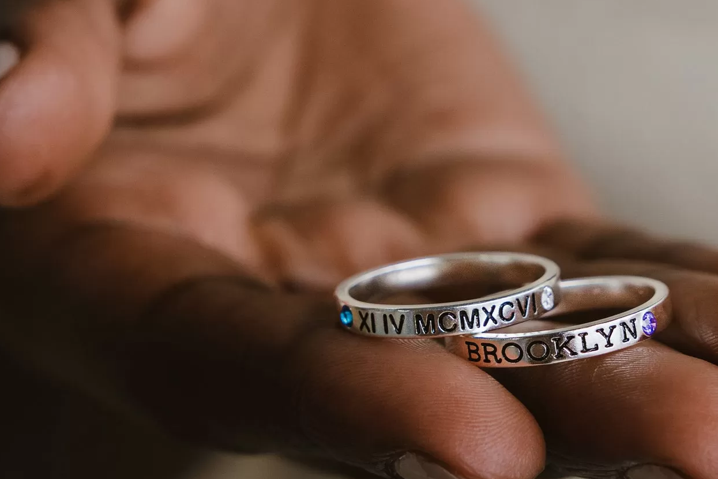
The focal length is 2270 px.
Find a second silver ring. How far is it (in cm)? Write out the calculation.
Position in the image: (583, 327)
Edges: (462, 356), (669, 298)
Size in the image = √((669 − 462)² + (356 − 298)²) = 215 px
Physical size ≈ 2.0 cm
Distance = focal length × physical size ÷ size in the image = 2270 × 2.0 ÷ 215 = 21.1 cm
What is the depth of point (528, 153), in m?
0.233
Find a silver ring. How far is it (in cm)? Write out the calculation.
Position in the image: (443, 276)
Edges: (340, 308), (559, 281)
Size in the image = √((559 − 340)² + (308 − 281)²) = 221 px
Physical size ≈ 2.2 cm
Distance = focal length × physical size ÷ size in the image = 2270 × 2.2 ÷ 221 = 22.6 cm
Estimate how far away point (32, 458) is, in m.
0.329
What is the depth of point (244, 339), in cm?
18.8
